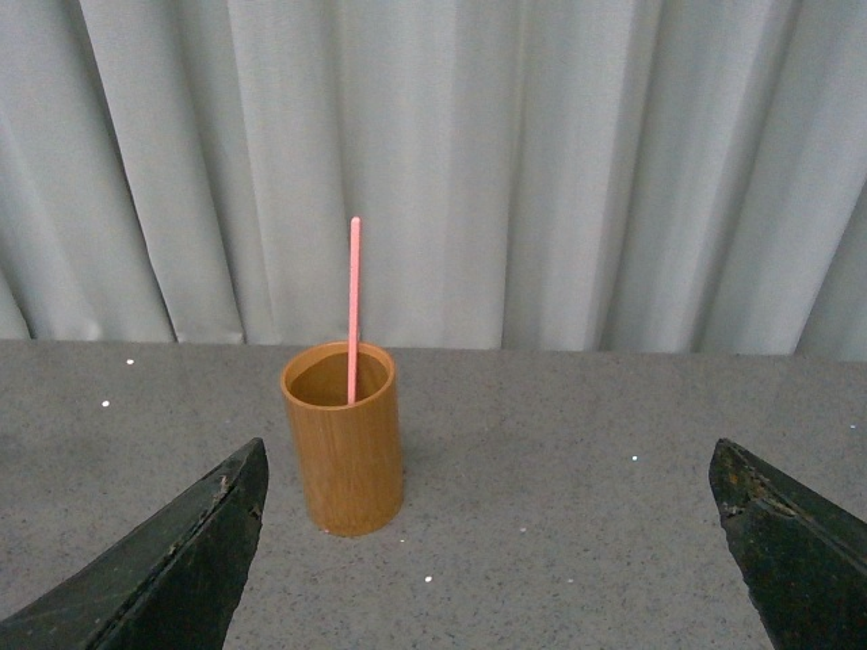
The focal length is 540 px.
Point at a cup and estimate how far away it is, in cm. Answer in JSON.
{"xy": [347, 443], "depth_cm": 36.6}
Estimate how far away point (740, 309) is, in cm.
66.6
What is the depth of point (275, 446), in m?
0.506
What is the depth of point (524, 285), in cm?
64.9
